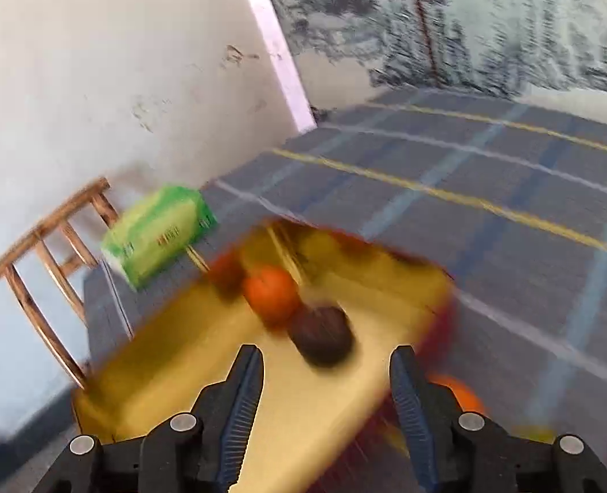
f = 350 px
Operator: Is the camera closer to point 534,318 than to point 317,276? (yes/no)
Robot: yes
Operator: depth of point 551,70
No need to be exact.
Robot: 0.48 metres
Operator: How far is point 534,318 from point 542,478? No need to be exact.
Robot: 0.18 metres
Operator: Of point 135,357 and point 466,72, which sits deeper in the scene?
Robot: point 466,72
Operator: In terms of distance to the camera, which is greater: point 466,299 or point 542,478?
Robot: point 466,299
